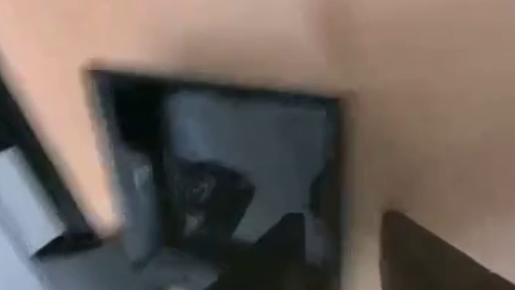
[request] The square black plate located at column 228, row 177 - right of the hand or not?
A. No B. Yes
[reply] A
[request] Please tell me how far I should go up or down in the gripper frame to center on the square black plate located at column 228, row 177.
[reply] up 0.014 metres
